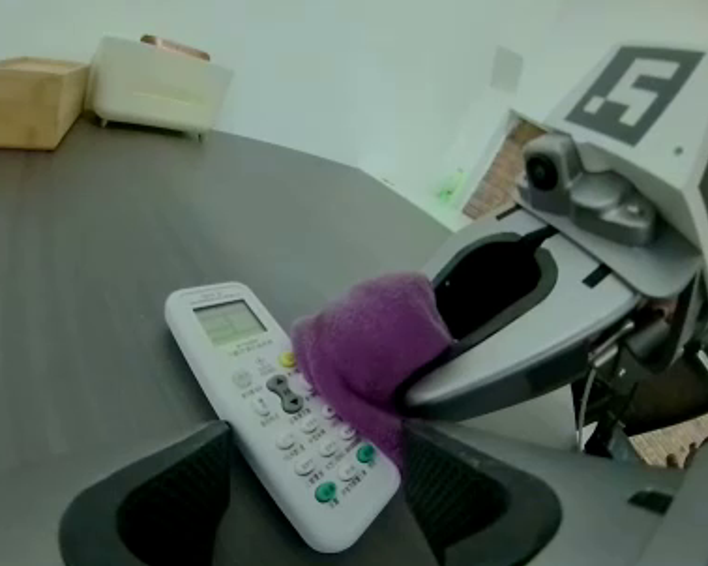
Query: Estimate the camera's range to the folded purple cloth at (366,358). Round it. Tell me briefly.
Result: That's 11 centimetres.
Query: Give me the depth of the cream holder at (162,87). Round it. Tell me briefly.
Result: Its depth is about 30 centimetres.
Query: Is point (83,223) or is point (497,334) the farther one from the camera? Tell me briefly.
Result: The more distant is point (83,223).
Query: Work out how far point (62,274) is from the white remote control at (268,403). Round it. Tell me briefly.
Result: That's roughly 14 centimetres.
